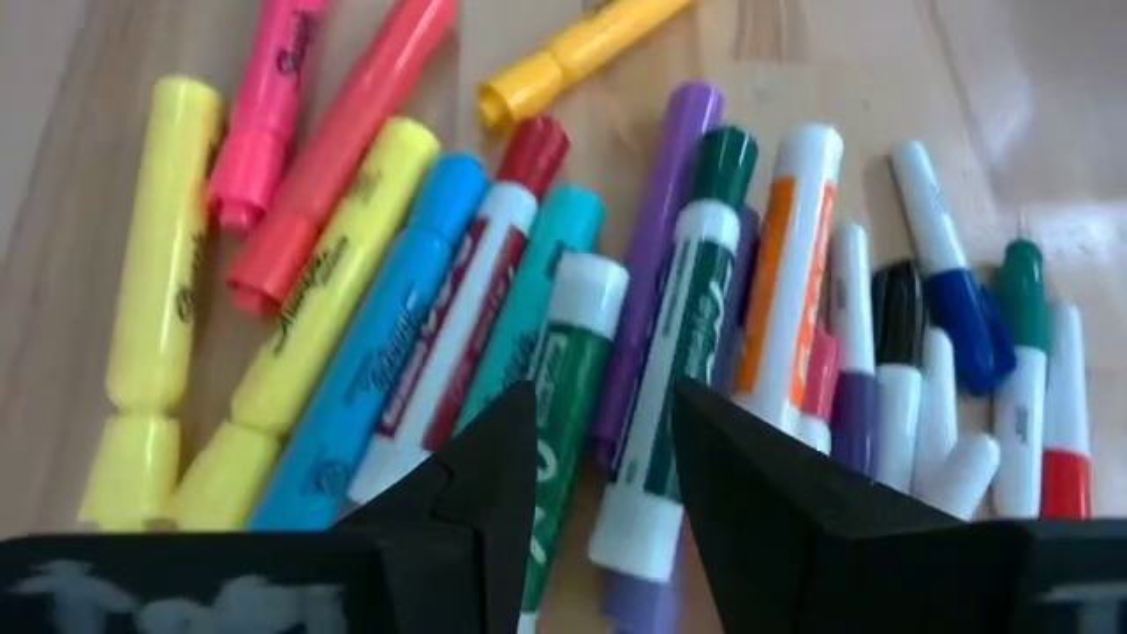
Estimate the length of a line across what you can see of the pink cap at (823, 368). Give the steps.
Real span ≈ 2.4 cm
Edges: (815, 417), (829, 333)
Span in pixels = √((829 - 815)² + (417 - 333)²) = 85 px
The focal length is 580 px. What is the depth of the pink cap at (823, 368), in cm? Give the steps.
Distance = focal length × real span / span in pixels = 580 × 2.4 / 85 = 16.4 cm
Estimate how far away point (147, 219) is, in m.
0.16
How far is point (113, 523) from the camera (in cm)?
13.6
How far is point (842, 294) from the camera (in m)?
0.17
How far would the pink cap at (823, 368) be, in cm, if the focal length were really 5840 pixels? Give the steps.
Distance = focal length × real span / span in pixels = 5840 × 2.4 / 85 = 164.9 cm
